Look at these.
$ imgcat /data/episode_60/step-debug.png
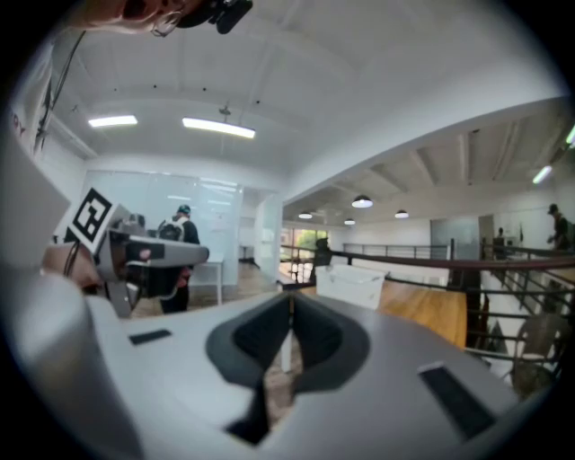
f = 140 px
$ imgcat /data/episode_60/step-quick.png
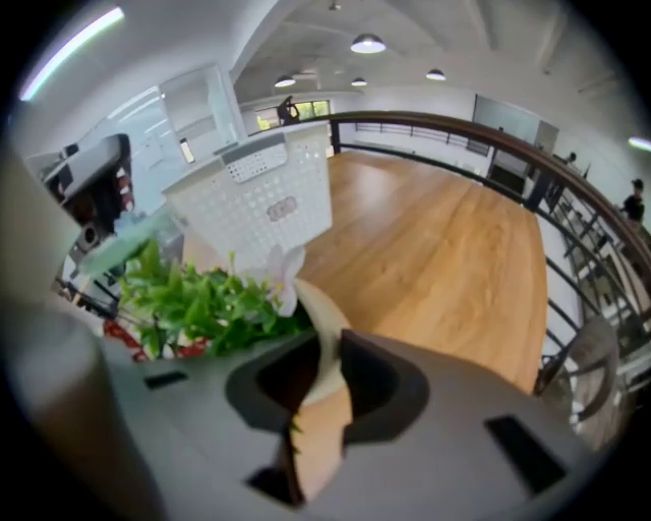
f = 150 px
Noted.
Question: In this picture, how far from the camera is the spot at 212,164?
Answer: 163 mm

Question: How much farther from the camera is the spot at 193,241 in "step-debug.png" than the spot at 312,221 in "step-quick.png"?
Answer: 1216 mm

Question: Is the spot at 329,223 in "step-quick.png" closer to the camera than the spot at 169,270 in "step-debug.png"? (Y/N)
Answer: N

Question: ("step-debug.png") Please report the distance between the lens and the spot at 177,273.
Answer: 152 mm

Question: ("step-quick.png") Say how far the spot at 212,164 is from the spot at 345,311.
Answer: 292 mm

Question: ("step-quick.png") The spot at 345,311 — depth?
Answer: 230 mm

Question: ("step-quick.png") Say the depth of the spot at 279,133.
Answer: 190 mm

